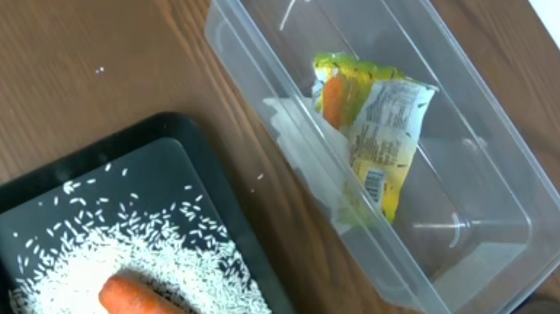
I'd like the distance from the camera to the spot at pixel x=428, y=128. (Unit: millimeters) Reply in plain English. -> 423 millimeters, roughly.
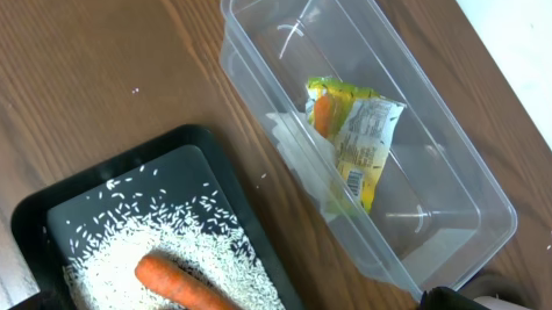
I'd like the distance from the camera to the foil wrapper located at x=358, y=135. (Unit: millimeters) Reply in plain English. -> 397 millimeters, roughly.
